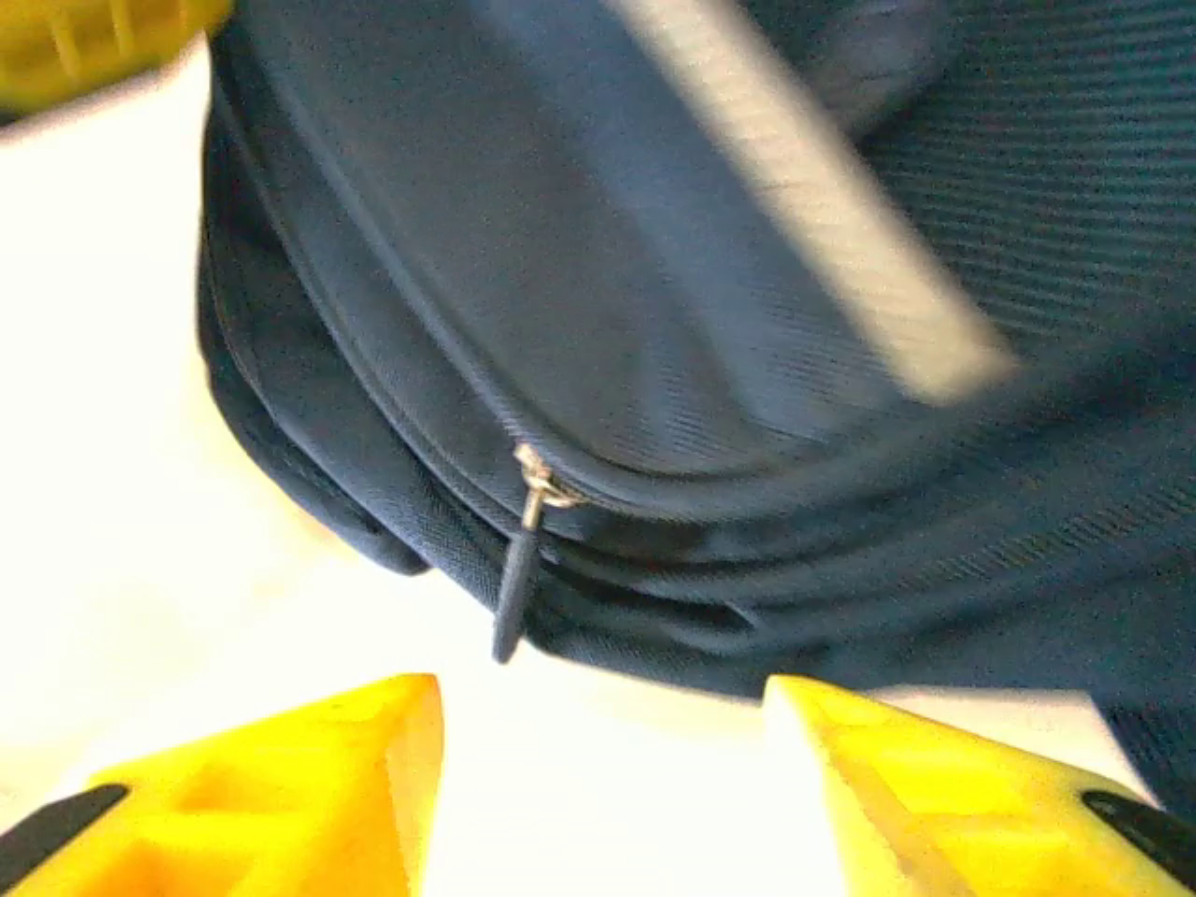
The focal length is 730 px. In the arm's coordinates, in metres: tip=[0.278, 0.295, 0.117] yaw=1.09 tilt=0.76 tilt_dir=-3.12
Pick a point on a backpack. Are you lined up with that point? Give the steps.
Backpack: at (791, 397)
Going straight down, the gripper lands at: (724, 668)
Offset right in the picture: about 0.023 m
Offset up in the picture: about 0.043 m
Picture right, in the arm's axes = (cos(yaw), sin(yaw)) = (cos(1.09), sin(1.09)) = (0.462, 0.887)
Picture up, in the arm's axes = (-sin(yaw), cos(yaw)) = (-0.887, 0.462)
Move = offset right * picture right + offset up * picture up = 0.023 * (0.462, 0.887) + 0.043 * (-0.887, 0.462) = (-0.028, 0.040) m
Target = tip + move = (0.278, 0.295) + (-0.028, 0.040) = (0.250, 0.335) m
Length of the move = sqrt((-0.028)^2 + 0.040^2) = 0.049 m
Lined up (within 0.02 m)? 0.049 >= 0.02, so no
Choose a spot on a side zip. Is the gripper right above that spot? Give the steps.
Side zip: at (546, 494)
Going straight down, the gripper lands at: (724, 668)
Offset right in the picture: about -0.027 m
Offset up in the picture: about 0.032 m
Picture right, in the arm's axes = (cos(yaw), sin(yaw)) = (cos(1.09), sin(1.09)) = (0.462, 0.887)
Picture up, in the arm's axes = (-sin(yaw), cos(yaw)) = (-0.887, 0.462)
Move = offset right * picture right + offset up * picture up = -0.027 * (0.462, 0.887) + 0.032 * (-0.887, 0.462) = (-0.041, -0.009) m
Target = tip + move = (0.278, 0.295) + (-0.041, -0.009) = (0.237, 0.286) m
Length of the move = sqrt((-0.041)^2 + (-0.009)^2) = 0.042 m
Lined up (within 0.02 m)? 0.042 >= 0.02, so no
